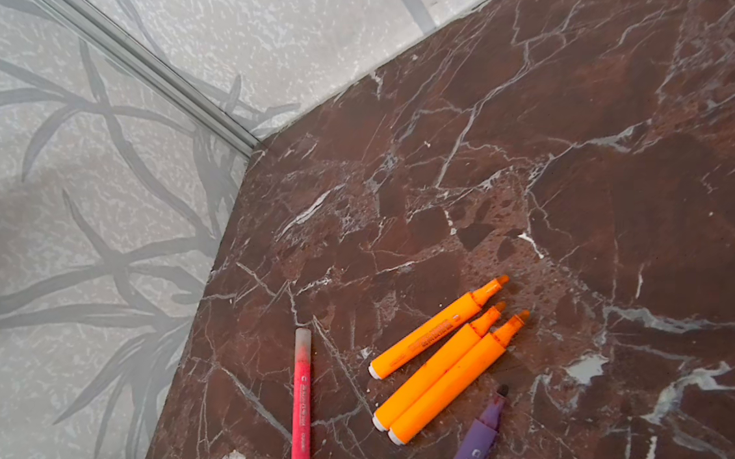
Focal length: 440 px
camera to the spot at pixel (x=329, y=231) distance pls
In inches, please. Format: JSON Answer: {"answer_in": 19.6}
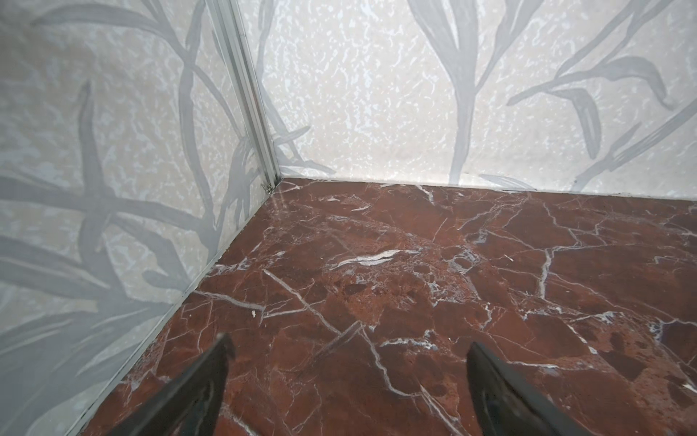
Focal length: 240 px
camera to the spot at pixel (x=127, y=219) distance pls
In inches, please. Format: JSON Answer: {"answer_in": 11.6}
